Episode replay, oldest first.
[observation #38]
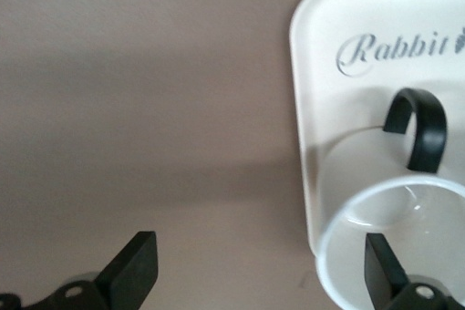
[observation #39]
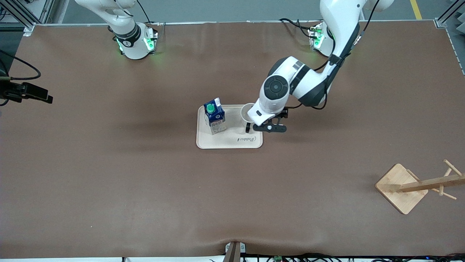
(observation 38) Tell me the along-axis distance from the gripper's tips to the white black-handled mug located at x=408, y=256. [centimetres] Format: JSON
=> {"value_cm": 7.3}
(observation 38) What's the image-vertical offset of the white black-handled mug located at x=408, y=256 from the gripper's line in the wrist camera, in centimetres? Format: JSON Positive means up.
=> {"up_cm": -3.9}
